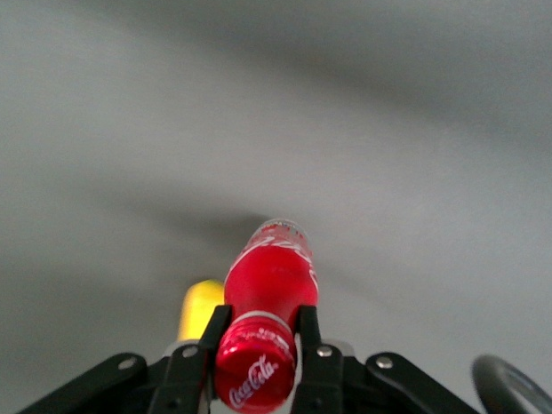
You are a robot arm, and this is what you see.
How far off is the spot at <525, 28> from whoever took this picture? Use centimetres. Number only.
33.1
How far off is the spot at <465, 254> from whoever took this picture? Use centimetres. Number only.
36.5
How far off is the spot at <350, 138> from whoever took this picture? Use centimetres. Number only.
35.7
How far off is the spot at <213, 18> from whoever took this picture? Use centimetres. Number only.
35.0
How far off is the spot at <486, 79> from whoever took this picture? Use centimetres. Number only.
34.0
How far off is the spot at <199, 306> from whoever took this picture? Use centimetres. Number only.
35.1
